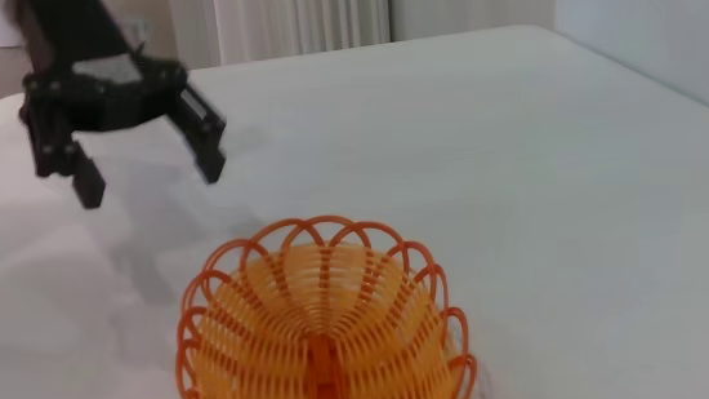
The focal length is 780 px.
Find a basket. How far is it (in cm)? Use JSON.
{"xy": [321, 358], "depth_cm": 37.7}
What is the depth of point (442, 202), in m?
0.539
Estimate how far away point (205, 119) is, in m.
0.446
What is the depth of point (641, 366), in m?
0.378
